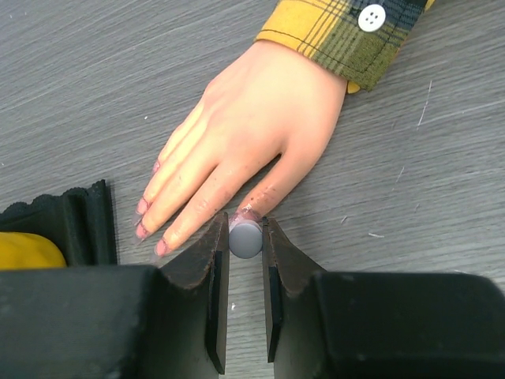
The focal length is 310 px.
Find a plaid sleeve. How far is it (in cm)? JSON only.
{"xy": [321, 29], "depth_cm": 15.8}
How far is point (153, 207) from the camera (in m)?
0.200
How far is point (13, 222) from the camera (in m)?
0.246
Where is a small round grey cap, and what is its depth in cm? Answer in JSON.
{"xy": [246, 236], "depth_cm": 13.1}
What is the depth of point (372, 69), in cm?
15.4
